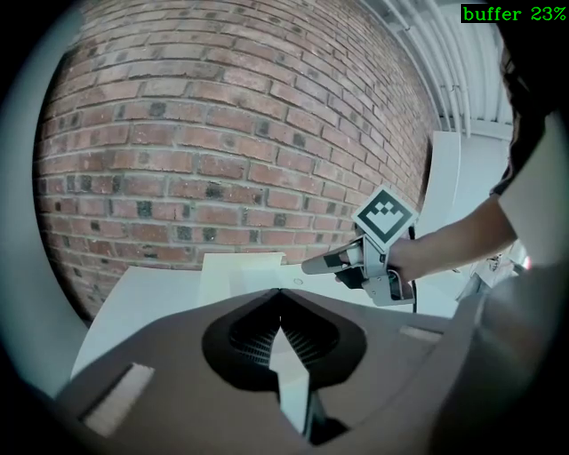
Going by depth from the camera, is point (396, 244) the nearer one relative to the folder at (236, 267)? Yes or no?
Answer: yes
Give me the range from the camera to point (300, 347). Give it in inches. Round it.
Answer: 3 inches
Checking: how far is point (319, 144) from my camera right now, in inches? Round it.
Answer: 14 inches
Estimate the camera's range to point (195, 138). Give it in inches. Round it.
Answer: 9 inches
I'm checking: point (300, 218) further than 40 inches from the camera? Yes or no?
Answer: no
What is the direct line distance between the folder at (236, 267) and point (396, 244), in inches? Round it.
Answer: 14 inches
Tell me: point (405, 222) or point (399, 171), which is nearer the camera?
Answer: point (405, 222)
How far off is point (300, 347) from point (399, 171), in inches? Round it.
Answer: 38 inches
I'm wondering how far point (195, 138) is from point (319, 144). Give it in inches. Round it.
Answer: 13 inches
